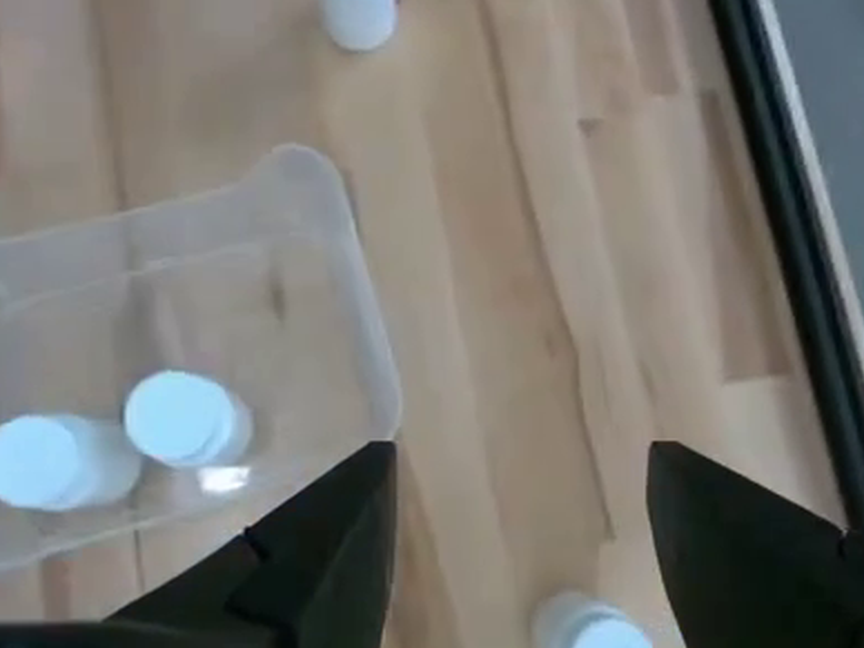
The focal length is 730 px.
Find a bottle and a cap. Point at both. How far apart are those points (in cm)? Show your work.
Bottle: at (364, 23), depth ≈ 39.2 cm
Cap: at (185, 417), depth ≈ 29.2 cm
Difference across the image ≈ 21.4 cm
Depth difference = 39.2 - 29.2 = 10.0 cm
Total distance = sqrt(difference across the image^2 + depth difference^2) = sqrt(21.4^2 + 10.0^2) = 23.6 cm
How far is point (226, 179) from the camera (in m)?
0.389
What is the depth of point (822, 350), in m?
0.407
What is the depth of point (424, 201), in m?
0.400
